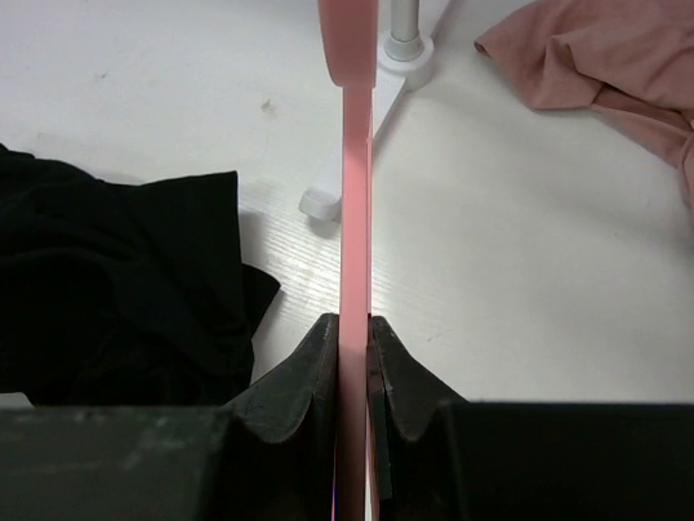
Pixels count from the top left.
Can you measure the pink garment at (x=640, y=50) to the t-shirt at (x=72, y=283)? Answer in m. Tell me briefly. 0.486 m or so.
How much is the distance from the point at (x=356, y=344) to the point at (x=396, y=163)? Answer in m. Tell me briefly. Approximately 0.349 m.
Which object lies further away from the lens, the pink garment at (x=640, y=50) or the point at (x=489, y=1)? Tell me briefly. The point at (x=489, y=1), it's more distant.
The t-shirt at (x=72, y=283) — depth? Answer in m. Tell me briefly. Somewhere near 0.367 m.
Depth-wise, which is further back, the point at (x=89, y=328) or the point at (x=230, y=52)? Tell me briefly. The point at (x=230, y=52) is the farther one.
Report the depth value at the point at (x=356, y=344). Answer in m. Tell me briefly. 0.119 m from the camera.
